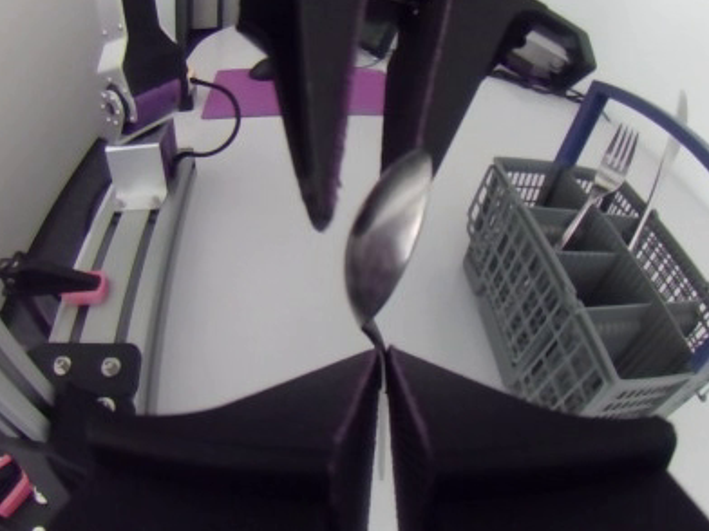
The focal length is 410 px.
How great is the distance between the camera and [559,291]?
0.727 ft

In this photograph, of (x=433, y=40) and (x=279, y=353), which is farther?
(x=279, y=353)

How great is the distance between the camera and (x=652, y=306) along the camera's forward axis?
0.218 meters

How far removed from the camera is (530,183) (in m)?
0.345

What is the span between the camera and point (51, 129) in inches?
58.59

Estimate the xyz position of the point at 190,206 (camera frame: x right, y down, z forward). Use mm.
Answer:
(-181, -63, 425)

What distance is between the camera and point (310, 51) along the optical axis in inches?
2.98

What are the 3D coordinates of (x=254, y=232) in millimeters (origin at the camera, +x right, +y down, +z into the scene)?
(-101, -33, 403)

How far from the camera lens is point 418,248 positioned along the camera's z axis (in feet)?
1.344

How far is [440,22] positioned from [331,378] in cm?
8.3

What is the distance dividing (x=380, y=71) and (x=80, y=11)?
1.738m

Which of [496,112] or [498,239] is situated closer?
[498,239]

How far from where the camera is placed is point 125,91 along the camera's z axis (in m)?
0.290

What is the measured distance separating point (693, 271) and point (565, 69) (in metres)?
0.233

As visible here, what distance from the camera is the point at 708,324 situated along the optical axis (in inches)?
8.86

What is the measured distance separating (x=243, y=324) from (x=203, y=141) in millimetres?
323

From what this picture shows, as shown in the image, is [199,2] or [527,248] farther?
[199,2]
